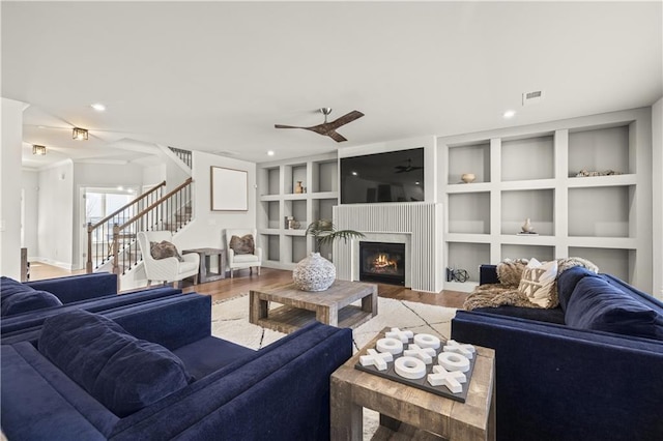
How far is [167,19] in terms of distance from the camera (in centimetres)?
209

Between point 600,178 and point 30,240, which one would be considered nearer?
point 600,178

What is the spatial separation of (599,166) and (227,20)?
514 cm

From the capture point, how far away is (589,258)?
14.5 ft

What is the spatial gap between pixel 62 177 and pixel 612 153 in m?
11.1

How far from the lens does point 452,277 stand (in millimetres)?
5172

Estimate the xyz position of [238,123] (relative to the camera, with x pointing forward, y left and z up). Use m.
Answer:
(4.40, 1.37, 1.43)

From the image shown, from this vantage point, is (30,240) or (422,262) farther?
(30,240)

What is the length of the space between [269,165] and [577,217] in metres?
6.12

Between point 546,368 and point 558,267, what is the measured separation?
1.71 meters

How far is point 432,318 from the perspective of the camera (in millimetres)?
3588

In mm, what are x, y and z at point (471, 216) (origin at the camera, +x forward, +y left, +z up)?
(5199, -2446, 63)

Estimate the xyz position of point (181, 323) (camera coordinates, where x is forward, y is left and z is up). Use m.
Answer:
(1.89, 0.95, -0.65)

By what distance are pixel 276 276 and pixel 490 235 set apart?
4084 mm

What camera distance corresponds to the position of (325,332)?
4.29 ft

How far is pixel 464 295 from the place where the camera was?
4766 mm

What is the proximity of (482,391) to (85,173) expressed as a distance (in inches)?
365

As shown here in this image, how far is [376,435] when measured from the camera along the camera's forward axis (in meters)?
1.42

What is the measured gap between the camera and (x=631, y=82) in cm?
308

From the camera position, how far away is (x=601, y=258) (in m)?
4.34

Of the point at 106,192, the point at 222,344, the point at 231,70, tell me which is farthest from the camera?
the point at 106,192

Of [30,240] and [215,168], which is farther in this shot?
[30,240]

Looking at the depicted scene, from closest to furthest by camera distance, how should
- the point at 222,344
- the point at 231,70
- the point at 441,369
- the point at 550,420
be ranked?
the point at 441,369
the point at 550,420
the point at 222,344
the point at 231,70
